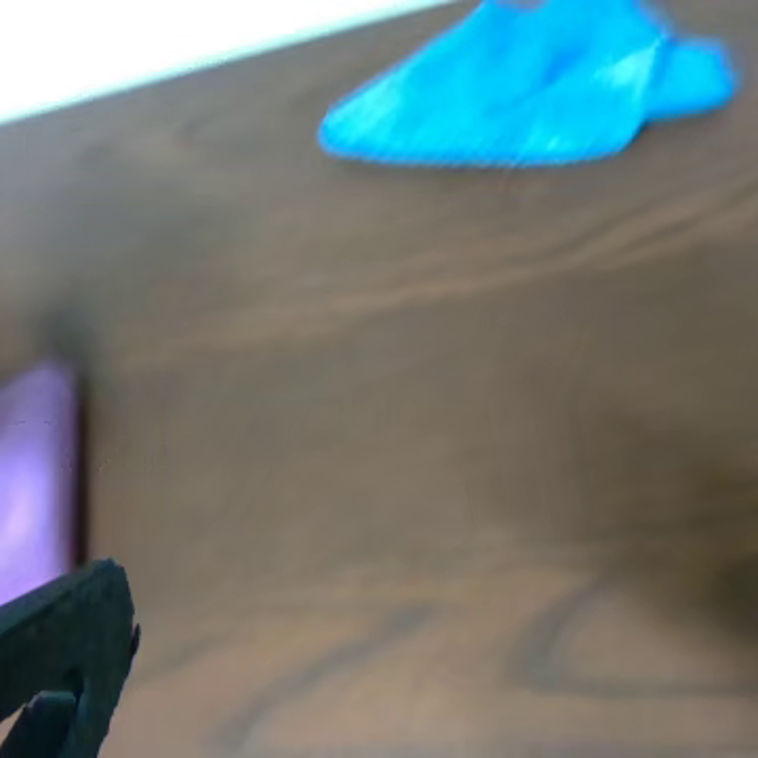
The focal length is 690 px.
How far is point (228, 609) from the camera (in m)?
0.34
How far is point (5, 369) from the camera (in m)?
0.46
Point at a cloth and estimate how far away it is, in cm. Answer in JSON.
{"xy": [540, 83], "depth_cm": 46.4}
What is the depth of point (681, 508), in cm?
31.7
